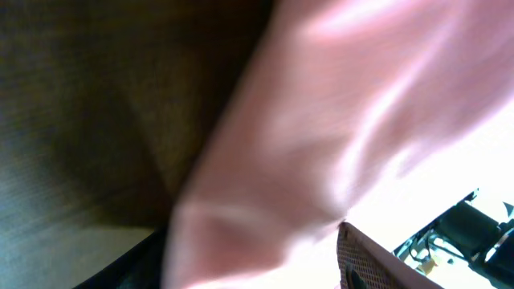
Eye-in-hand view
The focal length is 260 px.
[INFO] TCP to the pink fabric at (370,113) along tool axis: 0.7 in
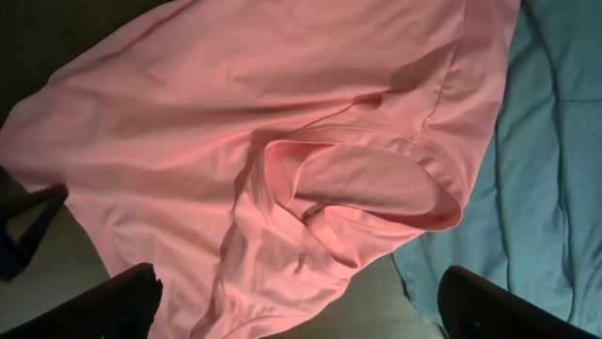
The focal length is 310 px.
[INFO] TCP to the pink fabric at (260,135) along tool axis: 9.7 in
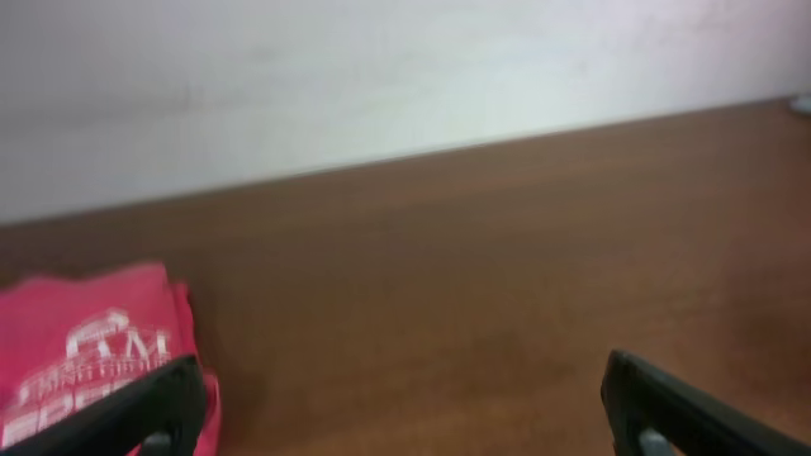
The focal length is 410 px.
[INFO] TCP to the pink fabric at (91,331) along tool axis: 6.2 in
